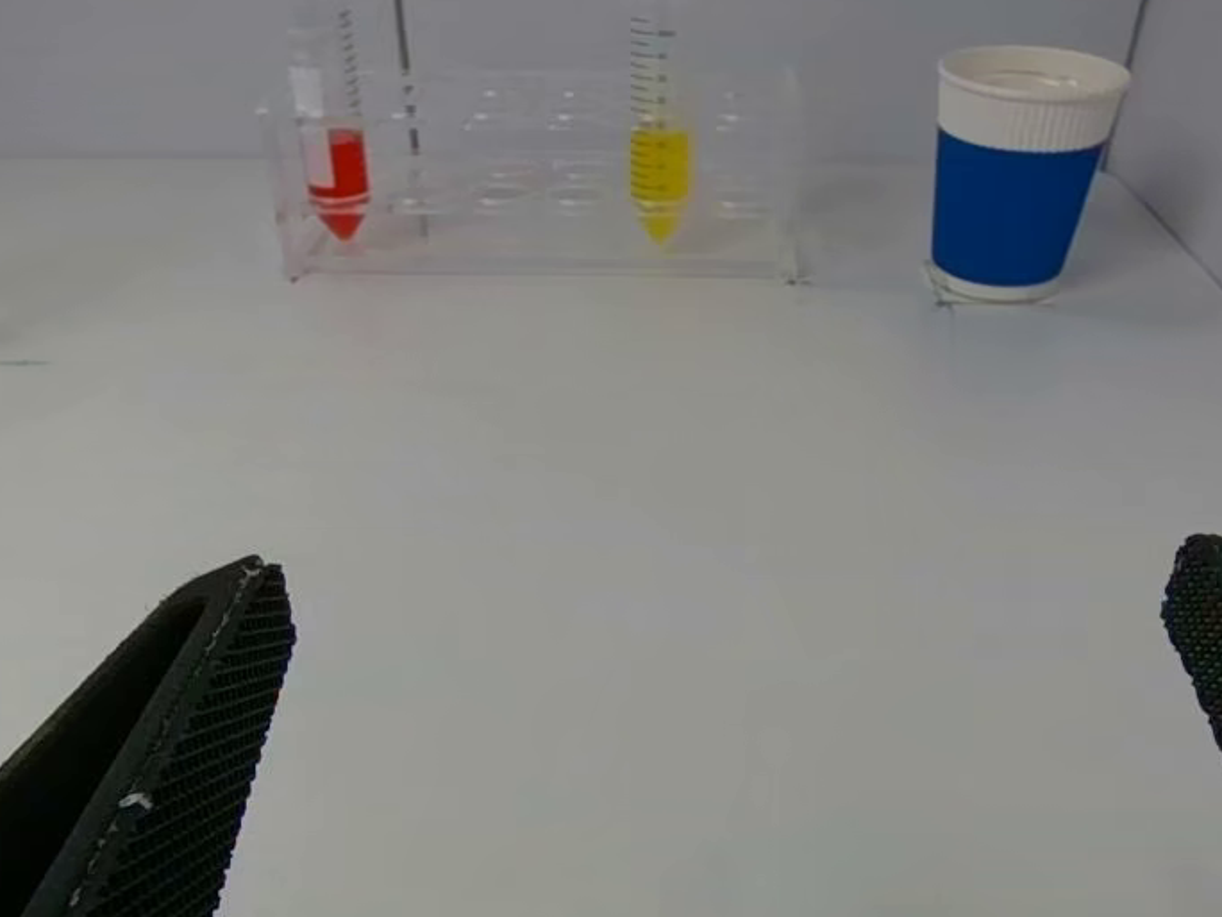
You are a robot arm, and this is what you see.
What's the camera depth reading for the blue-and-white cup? Relative to the camera, the blue-and-white cup sits at a depth of 456 millimeters.
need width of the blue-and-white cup The width across the blue-and-white cup works out to 63 millimeters.
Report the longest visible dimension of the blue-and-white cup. Measured along its longest side, the blue-and-white cup is about 109 millimeters.
